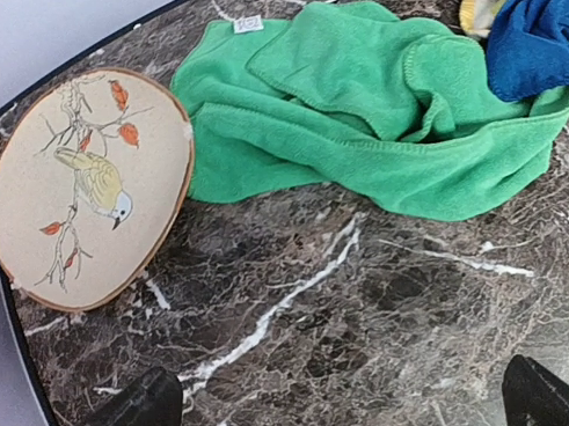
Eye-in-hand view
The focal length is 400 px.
Which lateral direction decreases the gripper's distance from the green towel at (365, 100)? Answer in JSON.
=> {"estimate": "right"}
As seen in this image, should the gripper go up or down to move toward the green towel at (365, 100)? Answer in JSON.
=> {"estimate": "up"}
